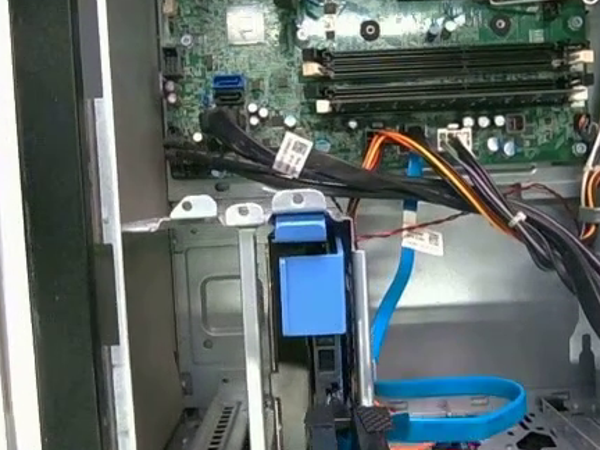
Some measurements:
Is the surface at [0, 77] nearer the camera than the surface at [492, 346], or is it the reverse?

the surface at [0, 77]

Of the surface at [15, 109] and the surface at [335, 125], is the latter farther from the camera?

yes

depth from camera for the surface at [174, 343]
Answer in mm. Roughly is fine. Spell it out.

three hundred twenty-seven millimetres

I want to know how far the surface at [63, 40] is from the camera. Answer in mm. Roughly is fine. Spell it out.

one hundred sixty-three millimetres

